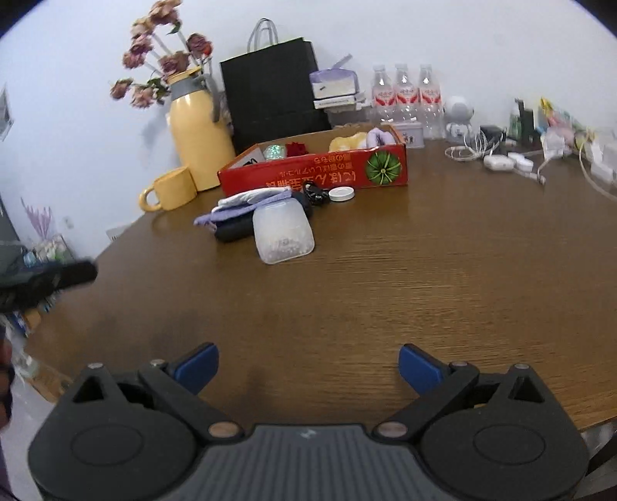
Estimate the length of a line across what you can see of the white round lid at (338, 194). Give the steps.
Physical span ≈ 4.1 cm
Edge pixels: (328, 196), (354, 192)
Span in the image = sqrt((354 - 328)^2 + (196 - 192)^2) = 26 px
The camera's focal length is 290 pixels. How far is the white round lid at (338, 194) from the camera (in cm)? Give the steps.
Distance = focal length * physical span / span in the image = 290 * 4.1 / 26 = 45.7 cm
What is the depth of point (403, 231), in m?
0.334
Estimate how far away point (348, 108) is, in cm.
59.6
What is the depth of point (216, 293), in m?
0.311
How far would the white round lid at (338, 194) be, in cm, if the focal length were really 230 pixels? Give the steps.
Distance = focal length * physical span / span in the image = 230 * 4.1 / 26 = 36.3 cm
